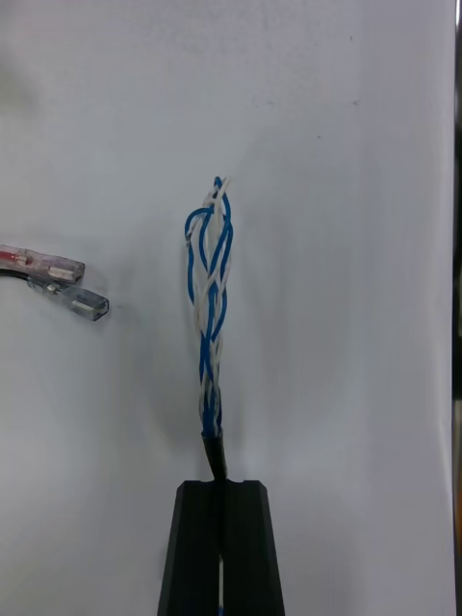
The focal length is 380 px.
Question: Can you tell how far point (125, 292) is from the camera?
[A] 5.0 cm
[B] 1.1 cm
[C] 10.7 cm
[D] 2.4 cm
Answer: [C]

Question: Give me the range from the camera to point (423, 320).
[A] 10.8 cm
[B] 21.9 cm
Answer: [A]

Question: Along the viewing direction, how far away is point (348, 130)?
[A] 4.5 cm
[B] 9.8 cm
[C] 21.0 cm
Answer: [B]

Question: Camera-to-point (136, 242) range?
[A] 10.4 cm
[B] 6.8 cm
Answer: [A]

